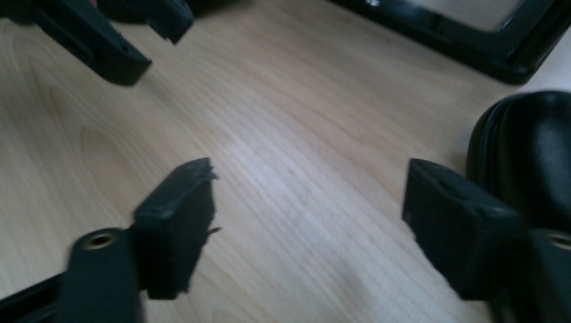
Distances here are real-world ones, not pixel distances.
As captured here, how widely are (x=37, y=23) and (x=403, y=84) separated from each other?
8.31 inches

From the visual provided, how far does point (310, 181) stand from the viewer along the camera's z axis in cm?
17.8

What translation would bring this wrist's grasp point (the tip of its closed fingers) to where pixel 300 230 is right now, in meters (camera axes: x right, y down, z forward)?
(0.000, 0.032, 0.051)

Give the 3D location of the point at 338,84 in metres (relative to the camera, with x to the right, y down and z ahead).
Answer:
(0.040, -0.057, 0.217)

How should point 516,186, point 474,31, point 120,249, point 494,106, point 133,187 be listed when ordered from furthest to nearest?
1. point 474,31
2. point 133,187
3. point 494,106
4. point 516,186
5. point 120,249

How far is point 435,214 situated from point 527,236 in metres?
0.020

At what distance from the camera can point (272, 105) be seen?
210 mm

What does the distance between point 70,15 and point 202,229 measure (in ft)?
0.349

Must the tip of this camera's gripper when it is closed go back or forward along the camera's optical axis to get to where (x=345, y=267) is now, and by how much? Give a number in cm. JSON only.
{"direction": "forward", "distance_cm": 4.0}

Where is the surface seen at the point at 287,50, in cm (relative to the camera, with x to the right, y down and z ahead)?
(0.2, -9.0, 23.8)

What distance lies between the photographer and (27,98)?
225mm

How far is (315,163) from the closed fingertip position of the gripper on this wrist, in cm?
7.3

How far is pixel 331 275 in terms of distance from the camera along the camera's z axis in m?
0.151

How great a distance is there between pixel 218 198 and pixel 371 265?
3.67 inches

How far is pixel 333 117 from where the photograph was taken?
201mm

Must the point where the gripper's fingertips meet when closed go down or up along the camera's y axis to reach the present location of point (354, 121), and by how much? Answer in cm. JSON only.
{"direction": "up", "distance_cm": 3.3}

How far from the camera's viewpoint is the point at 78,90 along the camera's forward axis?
22.7 cm

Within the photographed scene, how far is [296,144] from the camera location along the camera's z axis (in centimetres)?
19.2

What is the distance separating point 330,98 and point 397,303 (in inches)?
5.30

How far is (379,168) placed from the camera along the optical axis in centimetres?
18.0

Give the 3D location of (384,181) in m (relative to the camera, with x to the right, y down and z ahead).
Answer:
(0.060, 0.012, 0.176)

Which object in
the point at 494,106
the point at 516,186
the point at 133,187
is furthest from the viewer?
the point at 133,187

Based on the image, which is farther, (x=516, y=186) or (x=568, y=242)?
(x=516, y=186)

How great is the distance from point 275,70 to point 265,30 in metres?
0.051

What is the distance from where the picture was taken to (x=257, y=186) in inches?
7.02

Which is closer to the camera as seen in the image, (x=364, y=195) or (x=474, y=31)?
(x=364, y=195)

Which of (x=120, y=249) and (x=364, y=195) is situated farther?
(x=364, y=195)
